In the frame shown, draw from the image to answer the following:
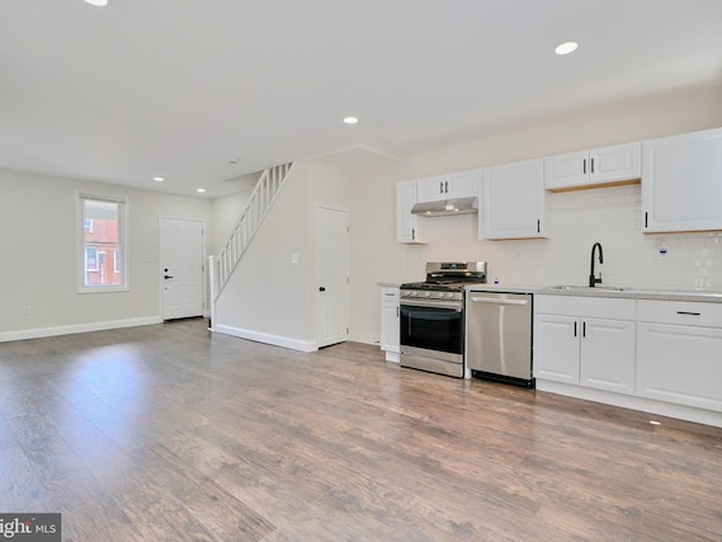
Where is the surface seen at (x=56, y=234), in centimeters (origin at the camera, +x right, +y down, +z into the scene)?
(-499, -61, 644)

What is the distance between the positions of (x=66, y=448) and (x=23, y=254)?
507 cm

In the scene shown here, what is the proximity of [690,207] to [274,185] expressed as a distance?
16.2 ft

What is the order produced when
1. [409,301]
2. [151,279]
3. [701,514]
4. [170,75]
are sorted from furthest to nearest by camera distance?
[151,279], [409,301], [170,75], [701,514]

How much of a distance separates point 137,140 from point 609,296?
205 inches

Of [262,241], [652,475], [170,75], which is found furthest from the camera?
[262,241]

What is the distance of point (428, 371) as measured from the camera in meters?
4.13

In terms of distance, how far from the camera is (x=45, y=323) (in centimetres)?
638

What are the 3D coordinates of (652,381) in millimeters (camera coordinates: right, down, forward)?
(2290, 865, 2830)

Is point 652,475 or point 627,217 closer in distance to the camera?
point 652,475

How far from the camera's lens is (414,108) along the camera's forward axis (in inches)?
138

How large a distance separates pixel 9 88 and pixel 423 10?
3.40m

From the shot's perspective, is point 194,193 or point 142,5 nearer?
point 142,5

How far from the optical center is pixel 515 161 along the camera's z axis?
403cm

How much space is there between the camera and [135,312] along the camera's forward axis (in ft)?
24.3

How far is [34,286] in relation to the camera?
6262mm

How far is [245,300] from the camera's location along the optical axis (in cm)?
611

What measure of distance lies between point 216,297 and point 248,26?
16.8 ft

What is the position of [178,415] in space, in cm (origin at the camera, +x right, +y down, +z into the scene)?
(-145, 115, 308)

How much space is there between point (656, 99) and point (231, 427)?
4504 millimetres

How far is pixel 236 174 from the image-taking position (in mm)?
6248

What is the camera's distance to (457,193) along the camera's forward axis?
168 inches

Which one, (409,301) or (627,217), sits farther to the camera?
(409,301)
